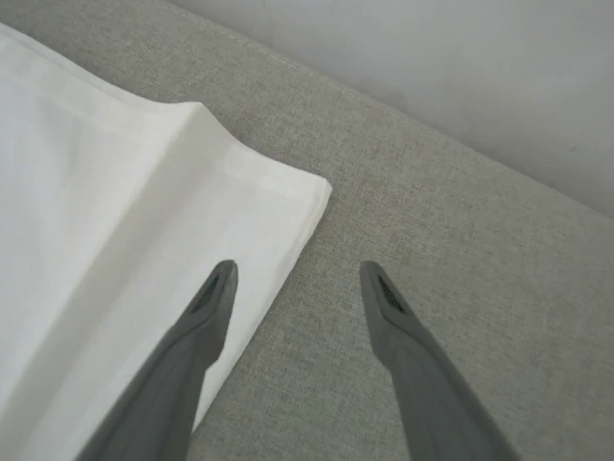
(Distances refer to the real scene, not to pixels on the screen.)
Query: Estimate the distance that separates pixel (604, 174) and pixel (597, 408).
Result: ~24.2 centimetres
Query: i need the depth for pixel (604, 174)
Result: ~30.2 centimetres
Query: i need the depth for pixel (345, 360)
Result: ~14.4 centimetres
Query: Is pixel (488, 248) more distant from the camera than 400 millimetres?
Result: No
